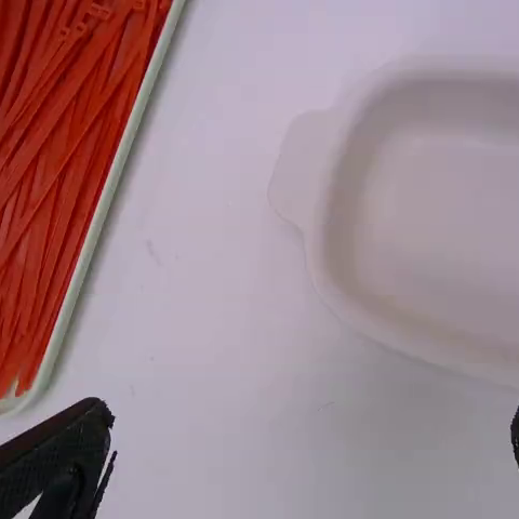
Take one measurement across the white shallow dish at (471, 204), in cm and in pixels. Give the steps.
Actual span ≈ 14.7 cm
Edge pixels: (456, 369), (479, 67)
Span in pixels = √((479 − 456)² + (369 − 67)²) = 303 px
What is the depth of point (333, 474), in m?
0.222
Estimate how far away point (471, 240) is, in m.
0.230
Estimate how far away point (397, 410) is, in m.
0.222
